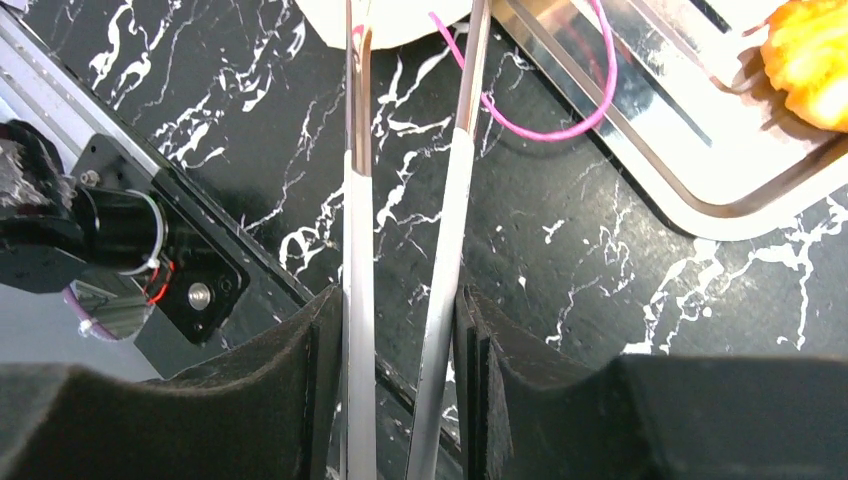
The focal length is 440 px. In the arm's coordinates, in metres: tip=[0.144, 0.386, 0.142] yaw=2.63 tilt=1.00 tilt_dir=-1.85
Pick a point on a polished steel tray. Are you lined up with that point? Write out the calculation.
Polished steel tray: at (731, 164)
Going straight down, the gripper lands at: (475, 288)
Offset right in the picture ≈ 0.139 m
Offset up in the picture ≈ 0.064 m
Picture right, in the arm's axes = (cos(yaw), sin(yaw)) = (cos(2.63), sin(2.63)) = (-0.872, 0.490)
Picture up, in the arm's axes = (-sin(yaw), cos(yaw)) = (-0.490, -0.872)
Move = offset right × picture right + offset up × picture up = 0.139 × (-0.872, 0.490) + 0.064 × (-0.490, -0.872) = (-0.153, 0.012) m
New position = tip + move = (0.144, 0.386) + (-0.153, 0.012) = (-0.009, 0.398) m
Length of the move = √((-0.153)² + 0.012²) = 0.153 m
Lined up (within 0.02 m)? 0.153 ≥ 0.02, so no
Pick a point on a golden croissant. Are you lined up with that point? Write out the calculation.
Golden croissant: at (805, 49)
Going straight down, the gripper lands at: (475, 288)
Offset right in the picture ≈ 0.161 m
Offset up in the picture ≈ 0.109 m
Picture right, in the arm's axes = (cos(yaw), sin(yaw)) = (cos(2.63), sin(2.63)) = (-0.872, 0.490)
Picture up, in the arm's axes = (-sin(yaw), cos(yaw)) = (-0.490, -0.872)
Move = offset right × picture right + offset up × picture up = 0.161 × (-0.872, 0.490) + 0.109 × (-0.490, -0.872) = (-0.194, -0.016) m
New position = tip + move = (0.144, 0.386) + (-0.194, -0.016) = (-0.050, 0.370) m
Length of the move = √((-0.194)² + (-0.016)²) = 0.195 m
Lined up (within 0.02 m)? 0.195 ≥ 0.02, so no
